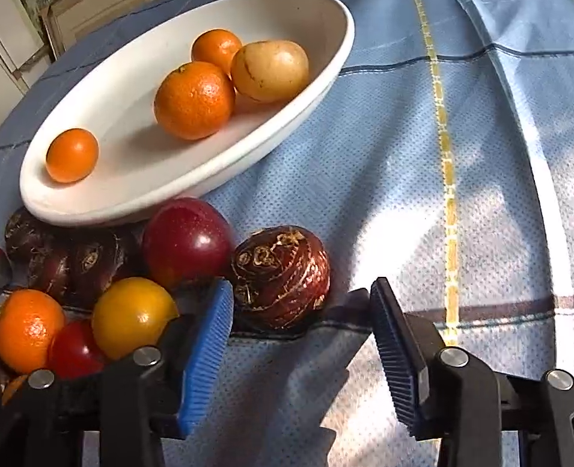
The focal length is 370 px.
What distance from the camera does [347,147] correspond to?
179 mm

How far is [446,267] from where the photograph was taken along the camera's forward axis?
127 mm

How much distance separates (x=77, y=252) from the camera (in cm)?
17.0

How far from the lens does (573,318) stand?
0.320 feet

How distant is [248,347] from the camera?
0.14 meters

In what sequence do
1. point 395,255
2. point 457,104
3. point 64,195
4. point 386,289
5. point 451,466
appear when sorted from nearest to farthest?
point 451,466 < point 386,289 < point 395,255 < point 457,104 < point 64,195

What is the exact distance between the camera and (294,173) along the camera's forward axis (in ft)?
0.59

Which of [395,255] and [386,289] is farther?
[395,255]

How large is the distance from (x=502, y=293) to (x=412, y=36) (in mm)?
192

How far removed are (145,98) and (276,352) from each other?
0.23 meters

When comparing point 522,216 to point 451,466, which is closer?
point 451,466

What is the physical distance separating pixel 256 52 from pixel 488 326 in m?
0.17

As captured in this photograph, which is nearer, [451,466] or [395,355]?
[451,466]

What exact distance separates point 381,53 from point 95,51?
0.47 meters

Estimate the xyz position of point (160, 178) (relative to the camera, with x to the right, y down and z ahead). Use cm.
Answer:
(-7.1, -3.0, 19.8)

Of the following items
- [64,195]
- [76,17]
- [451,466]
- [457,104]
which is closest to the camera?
[451,466]

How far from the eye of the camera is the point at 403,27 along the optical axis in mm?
233

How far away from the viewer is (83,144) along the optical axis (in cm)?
21.2

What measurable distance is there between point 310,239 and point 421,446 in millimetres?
82

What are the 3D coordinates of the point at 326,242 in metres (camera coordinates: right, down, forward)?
(0.016, 0.004, 0.153)

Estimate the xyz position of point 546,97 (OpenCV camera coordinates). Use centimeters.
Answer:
(13.9, -6.9, 15.3)

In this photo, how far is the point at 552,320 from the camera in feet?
0.33

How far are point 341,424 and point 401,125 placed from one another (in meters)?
0.14
